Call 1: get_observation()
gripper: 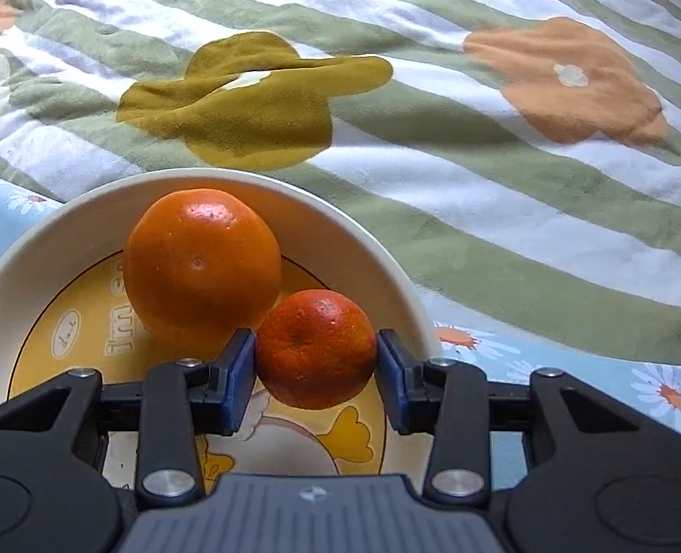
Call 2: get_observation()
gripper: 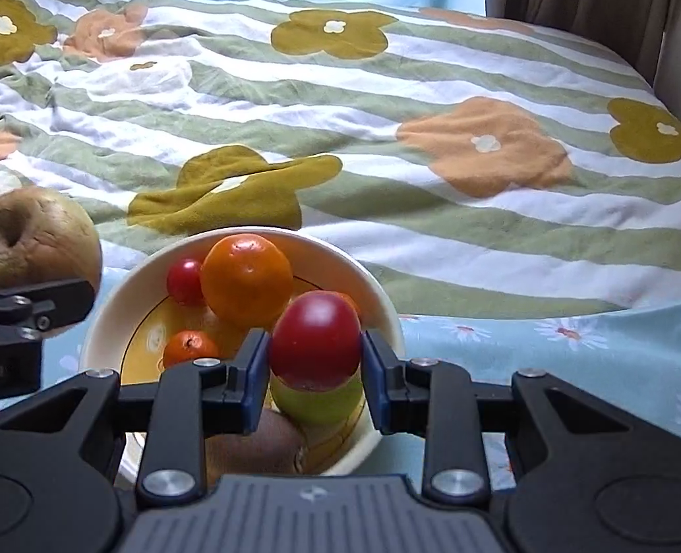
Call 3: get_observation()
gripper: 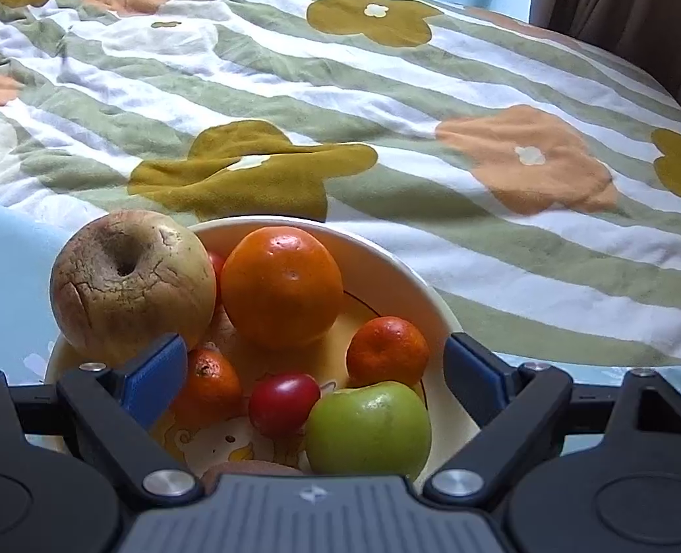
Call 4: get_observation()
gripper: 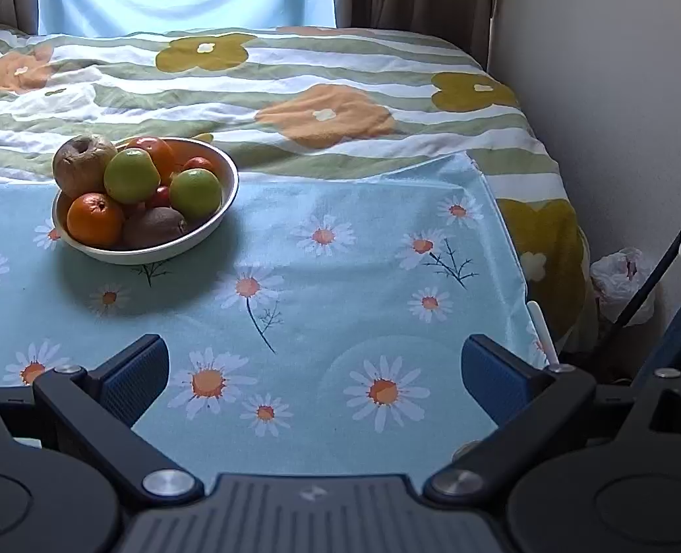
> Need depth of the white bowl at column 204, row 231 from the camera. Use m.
0.436 m.
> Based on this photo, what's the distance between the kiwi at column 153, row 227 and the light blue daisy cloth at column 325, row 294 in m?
0.168 m.
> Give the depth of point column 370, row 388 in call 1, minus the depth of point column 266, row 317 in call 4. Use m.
-0.224 m.
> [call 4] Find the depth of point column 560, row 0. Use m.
1.007 m.
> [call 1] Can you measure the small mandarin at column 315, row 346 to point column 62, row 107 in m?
0.540 m.
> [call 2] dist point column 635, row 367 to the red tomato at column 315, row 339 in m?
0.291 m.
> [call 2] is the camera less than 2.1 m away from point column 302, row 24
Yes.
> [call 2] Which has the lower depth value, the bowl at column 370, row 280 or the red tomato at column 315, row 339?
The red tomato.
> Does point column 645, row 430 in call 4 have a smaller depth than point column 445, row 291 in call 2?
Yes.
